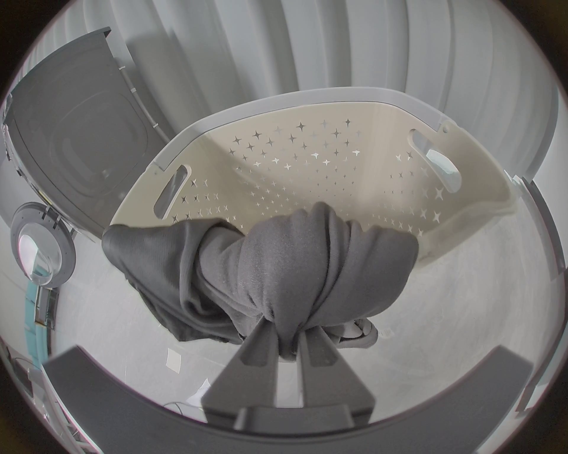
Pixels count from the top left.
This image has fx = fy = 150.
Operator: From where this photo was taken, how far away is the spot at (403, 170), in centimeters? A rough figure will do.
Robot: That's 20 centimeters.
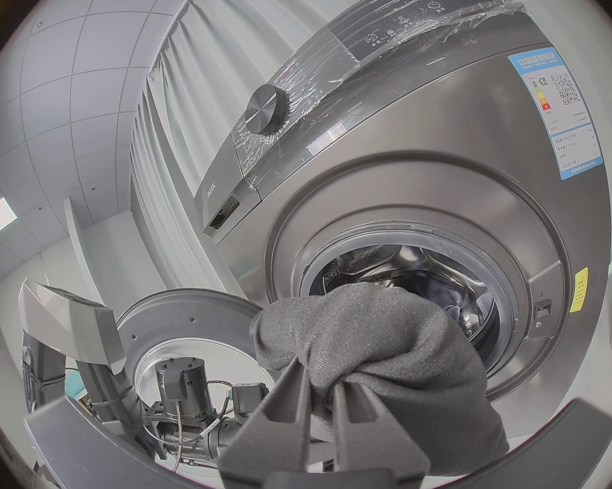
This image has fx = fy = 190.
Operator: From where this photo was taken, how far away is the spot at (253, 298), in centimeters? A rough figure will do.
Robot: That's 40 centimeters.
